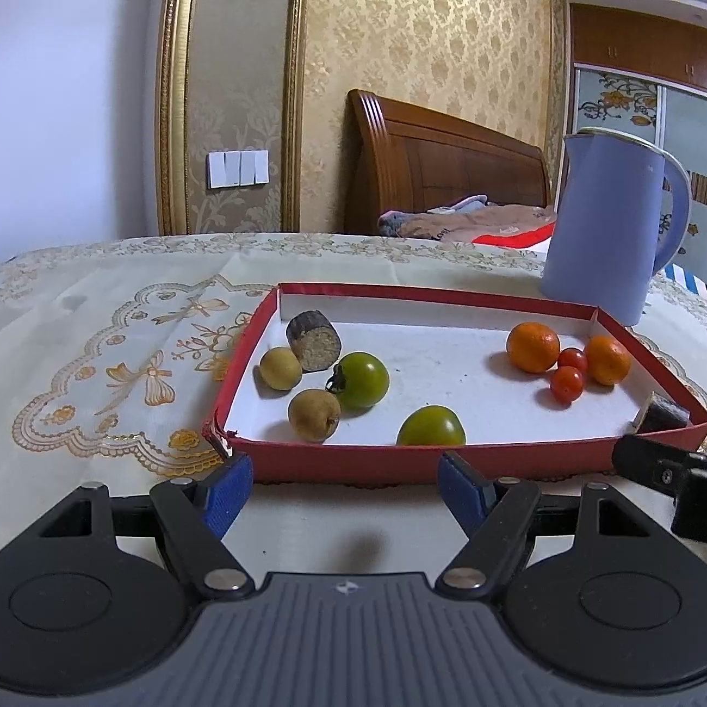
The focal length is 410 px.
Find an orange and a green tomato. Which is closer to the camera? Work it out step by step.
Orange: pixel (532, 345), depth ~ 28.2 cm
Green tomato: pixel (360, 381), depth ~ 23.7 cm
Compare the depths: 23.7 < 28.2
Answer: green tomato
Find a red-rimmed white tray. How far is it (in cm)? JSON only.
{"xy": [441, 342], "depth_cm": 33.4}
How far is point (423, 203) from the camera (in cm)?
136.7
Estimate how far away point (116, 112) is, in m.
0.702
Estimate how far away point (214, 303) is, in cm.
38.1
